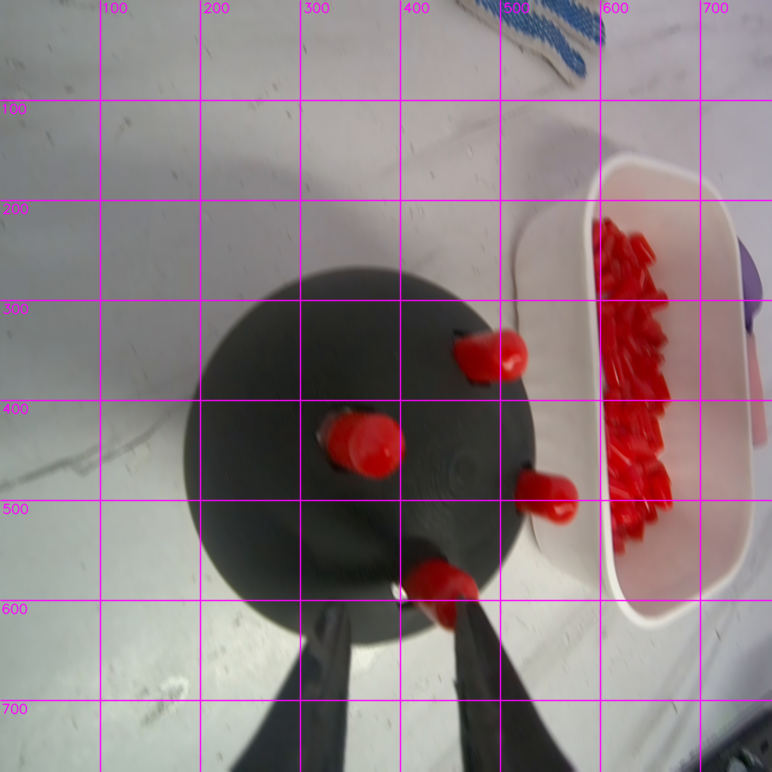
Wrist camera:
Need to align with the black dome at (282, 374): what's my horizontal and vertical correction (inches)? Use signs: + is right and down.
-1.2, -1.6
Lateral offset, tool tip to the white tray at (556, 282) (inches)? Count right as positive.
3.2
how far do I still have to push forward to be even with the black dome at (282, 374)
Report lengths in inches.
1.3
